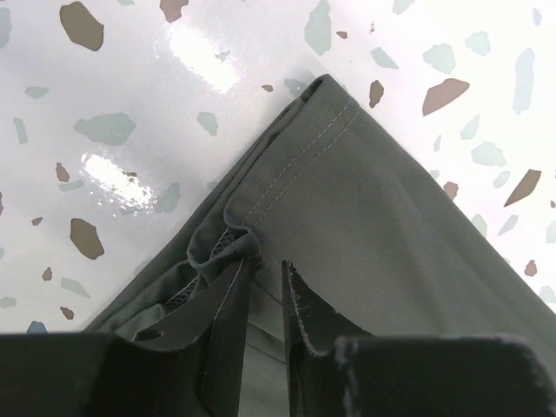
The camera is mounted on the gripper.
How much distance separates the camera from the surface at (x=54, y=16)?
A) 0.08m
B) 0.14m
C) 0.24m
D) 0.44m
B) 0.14m
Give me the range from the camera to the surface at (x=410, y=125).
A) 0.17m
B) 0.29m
A) 0.17m
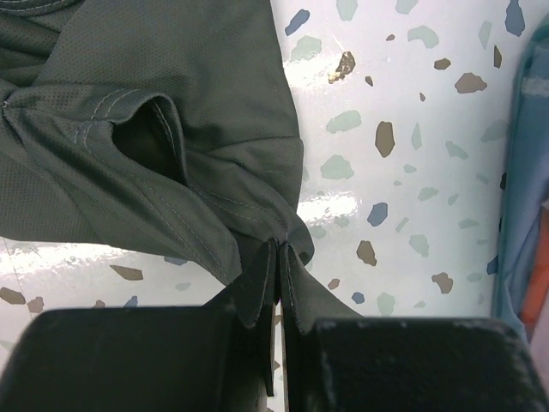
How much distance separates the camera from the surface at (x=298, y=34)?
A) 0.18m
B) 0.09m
A) 0.18m
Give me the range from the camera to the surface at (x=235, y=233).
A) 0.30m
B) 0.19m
B) 0.19m
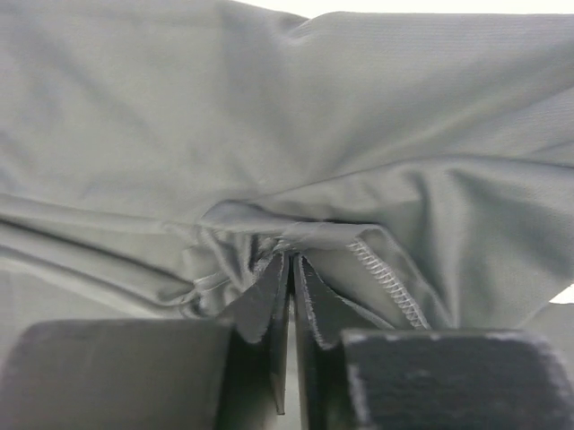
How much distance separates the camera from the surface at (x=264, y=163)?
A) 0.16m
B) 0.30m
A) 0.16m
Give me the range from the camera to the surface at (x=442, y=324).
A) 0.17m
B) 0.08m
A) 0.17m
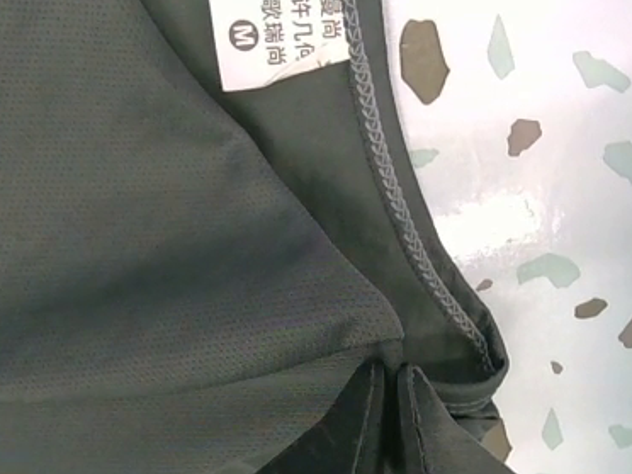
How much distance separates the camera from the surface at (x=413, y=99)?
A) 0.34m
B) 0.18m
B) 0.18m
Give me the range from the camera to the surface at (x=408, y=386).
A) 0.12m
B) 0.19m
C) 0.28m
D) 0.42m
A) 0.12m
